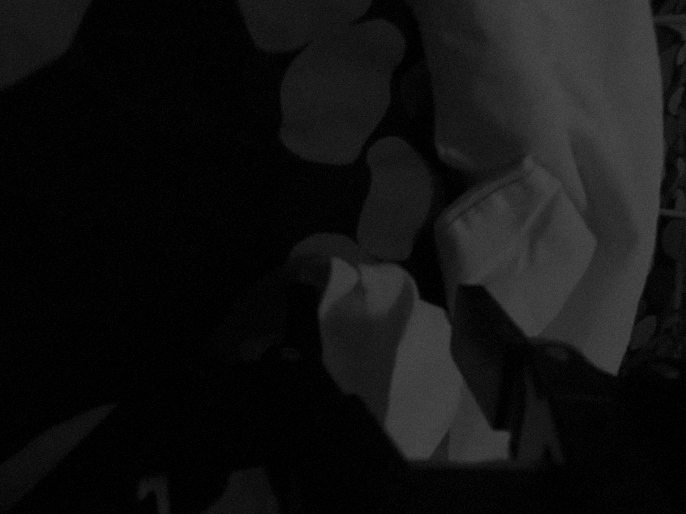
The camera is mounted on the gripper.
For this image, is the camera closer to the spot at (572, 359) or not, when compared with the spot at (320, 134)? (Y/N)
Y
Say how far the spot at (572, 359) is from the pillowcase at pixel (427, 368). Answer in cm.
~8.8 cm
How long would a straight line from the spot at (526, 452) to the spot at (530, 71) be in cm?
Just about 13.0 cm.
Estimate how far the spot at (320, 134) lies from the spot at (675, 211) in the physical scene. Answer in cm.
63.6 cm or so.
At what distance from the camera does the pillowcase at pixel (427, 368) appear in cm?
The depth is 21.5 cm.
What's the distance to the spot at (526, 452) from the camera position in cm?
I'd say 12.0 cm.
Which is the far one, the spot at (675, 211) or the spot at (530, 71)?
The spot at (675, 211), by depth.
